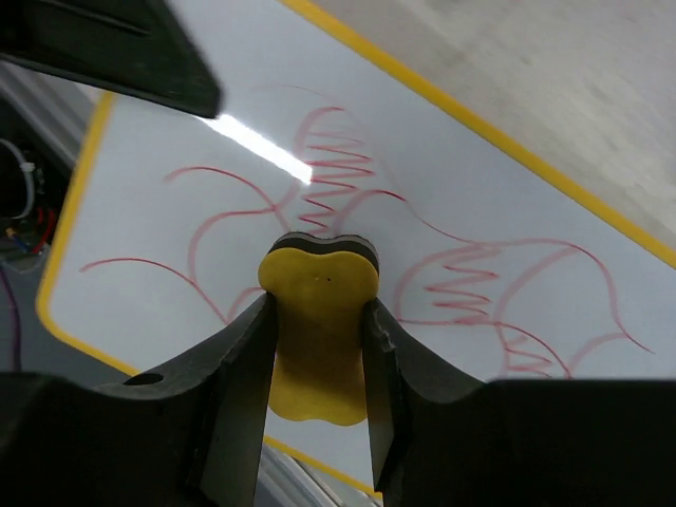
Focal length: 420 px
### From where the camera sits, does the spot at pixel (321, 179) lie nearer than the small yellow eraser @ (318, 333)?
No

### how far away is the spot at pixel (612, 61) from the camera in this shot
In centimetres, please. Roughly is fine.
19 centimetres

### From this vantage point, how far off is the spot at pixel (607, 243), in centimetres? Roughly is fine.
18 centimetres

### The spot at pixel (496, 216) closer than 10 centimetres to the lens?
No

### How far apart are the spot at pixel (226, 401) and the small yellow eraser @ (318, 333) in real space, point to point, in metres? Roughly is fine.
0.06 metres

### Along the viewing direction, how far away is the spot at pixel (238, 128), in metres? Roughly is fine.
0.17 metres

